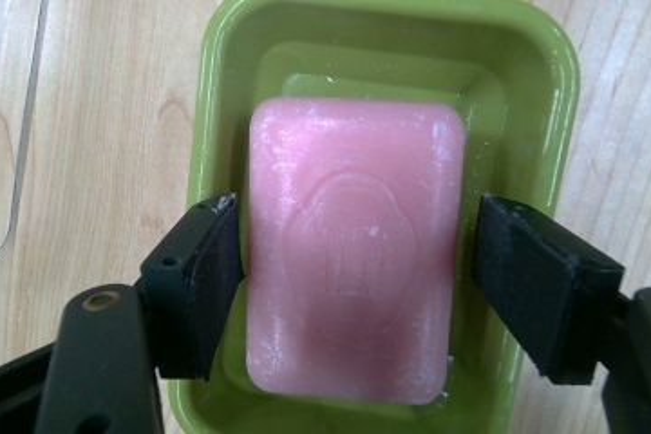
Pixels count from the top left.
the pink soap bar at column 357, row 158 end-to-end length: 62 millimetres
true width of the pink soap bar at column 357, row 158: 42 millimetres
the green soap dish at column 476, row 55 vs the pink soap bar at column 357, row 158 closest: the pink soap bar
